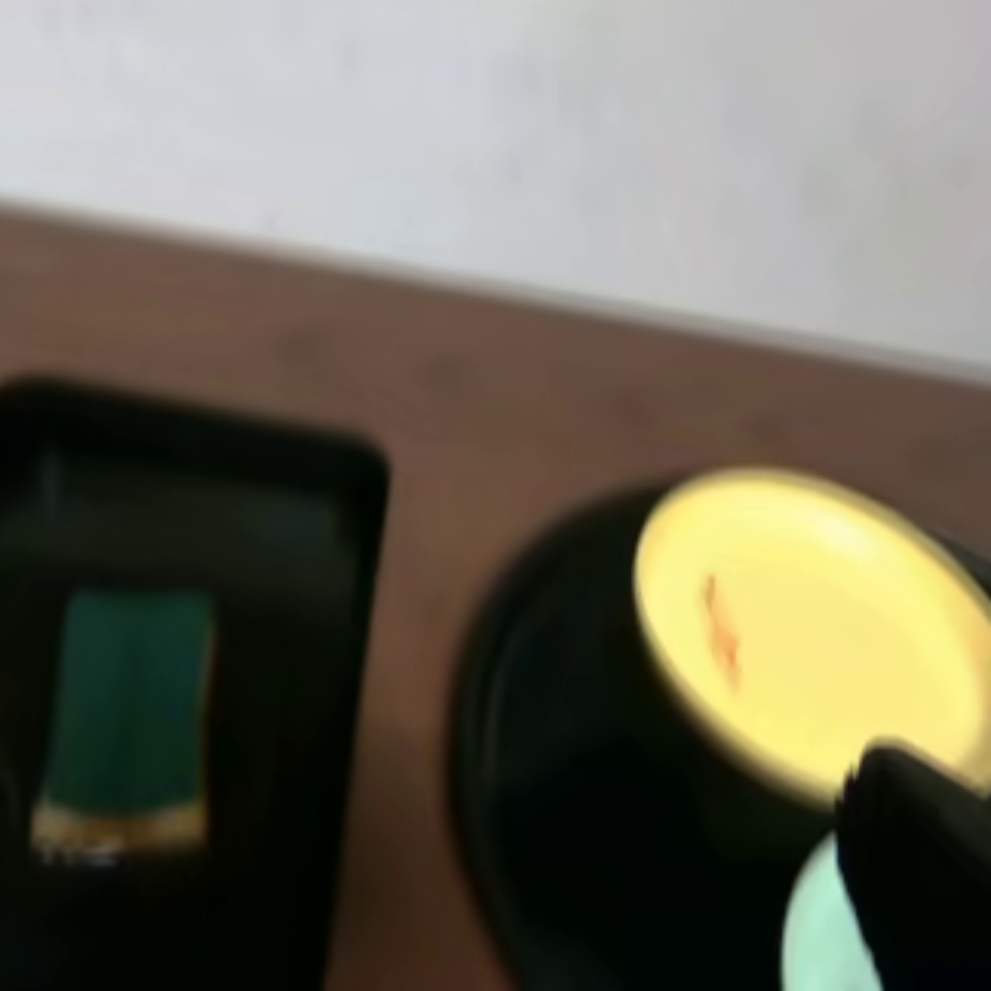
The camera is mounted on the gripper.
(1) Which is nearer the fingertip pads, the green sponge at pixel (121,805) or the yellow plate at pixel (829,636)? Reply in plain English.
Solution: Nearer: the green sponge
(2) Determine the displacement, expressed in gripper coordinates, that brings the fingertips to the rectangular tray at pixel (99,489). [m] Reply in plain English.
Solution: Move 0.156 m left, 0.154 m down and 0.338 m forward.
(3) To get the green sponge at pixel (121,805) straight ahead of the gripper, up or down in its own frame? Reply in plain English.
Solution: In the tool frame, pointing straight at the green sponge at pixel (121,805) requires the gripper to move down.
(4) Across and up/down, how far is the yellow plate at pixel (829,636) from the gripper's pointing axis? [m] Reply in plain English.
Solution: Aligning the claw with the yellow plate at pixel (829,636) in the tool frame takes 0.191 m right and 0.222 m down.
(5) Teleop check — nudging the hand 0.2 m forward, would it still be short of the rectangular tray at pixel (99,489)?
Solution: Yep
